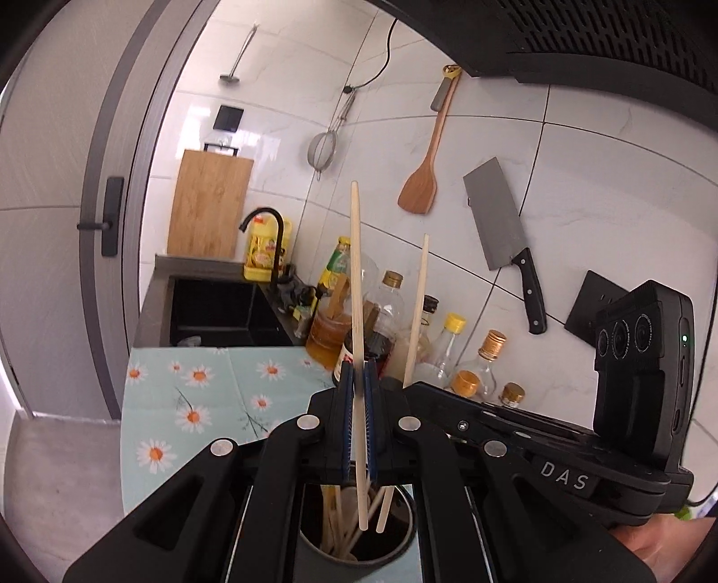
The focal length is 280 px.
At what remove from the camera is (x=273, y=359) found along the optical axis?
57.8cm

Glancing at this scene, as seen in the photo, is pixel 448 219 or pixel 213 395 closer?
pixel 213 395

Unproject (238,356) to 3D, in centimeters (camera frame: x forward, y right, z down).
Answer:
(54.6, -26.1, 12.0)

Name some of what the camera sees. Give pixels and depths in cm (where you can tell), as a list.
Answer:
- cleaver [503,233]: 38.5 cm
- dark utensil holder [395,547]
- wooden chopstick [356,278]: 14.0 cm
- wooden spatula [426,166]: 51.8 cm
- black sink [215,310]: 89.5 cm

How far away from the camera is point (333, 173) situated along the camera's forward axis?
847 millimetres

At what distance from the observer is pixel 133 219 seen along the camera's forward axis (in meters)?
0.676

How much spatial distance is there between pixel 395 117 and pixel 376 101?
138 mm

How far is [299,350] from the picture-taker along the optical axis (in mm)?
648

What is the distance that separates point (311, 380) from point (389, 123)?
66.7 cm

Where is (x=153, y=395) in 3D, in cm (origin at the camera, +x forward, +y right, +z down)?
(35.1, -35.1, 16.2)

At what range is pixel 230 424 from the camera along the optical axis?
377mm

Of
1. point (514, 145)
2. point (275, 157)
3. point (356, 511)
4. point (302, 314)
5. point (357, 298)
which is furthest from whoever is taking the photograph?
point (275, 157)

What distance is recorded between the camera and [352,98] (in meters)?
0.775

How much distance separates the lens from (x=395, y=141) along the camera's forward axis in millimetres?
607

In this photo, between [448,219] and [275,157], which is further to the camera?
[275,157]

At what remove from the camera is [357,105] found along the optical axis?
0.751 metres

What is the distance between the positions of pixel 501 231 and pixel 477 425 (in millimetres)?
366

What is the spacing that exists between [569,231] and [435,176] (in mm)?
295
